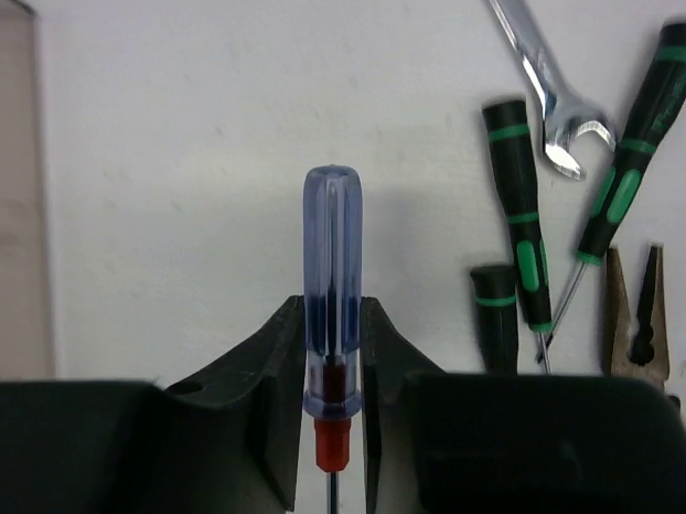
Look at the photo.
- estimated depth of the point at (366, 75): 18.9 cm
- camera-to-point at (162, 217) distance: 20.9 cm
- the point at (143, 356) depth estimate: 21.8 cm
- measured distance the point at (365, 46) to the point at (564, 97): 8.7 cm
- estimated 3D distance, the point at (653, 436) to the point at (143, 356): 22.6 cm
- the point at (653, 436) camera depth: 3.2 cm
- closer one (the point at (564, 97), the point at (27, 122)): the point at (564, 97)
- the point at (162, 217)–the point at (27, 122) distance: 8.4 cm
